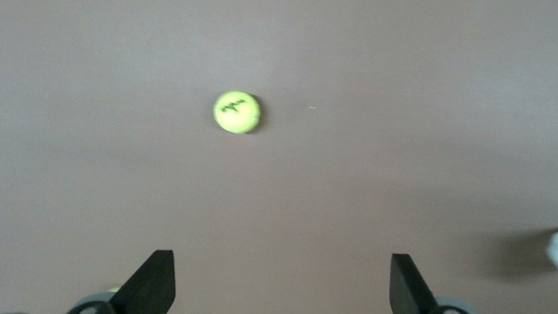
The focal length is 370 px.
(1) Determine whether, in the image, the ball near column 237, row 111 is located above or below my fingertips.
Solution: Above.
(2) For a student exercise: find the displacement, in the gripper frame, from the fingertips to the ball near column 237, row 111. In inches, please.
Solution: Left: 3.9 inches / up: 2.5 inches / forward: 16.8 inches.
